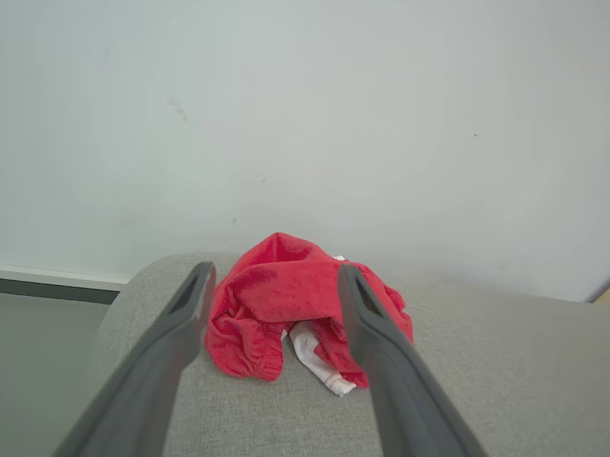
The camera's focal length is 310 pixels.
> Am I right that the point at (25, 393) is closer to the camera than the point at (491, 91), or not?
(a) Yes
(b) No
a
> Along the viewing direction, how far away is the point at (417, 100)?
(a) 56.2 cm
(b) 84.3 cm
a
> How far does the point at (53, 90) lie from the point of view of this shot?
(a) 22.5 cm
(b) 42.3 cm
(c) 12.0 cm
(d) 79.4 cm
b
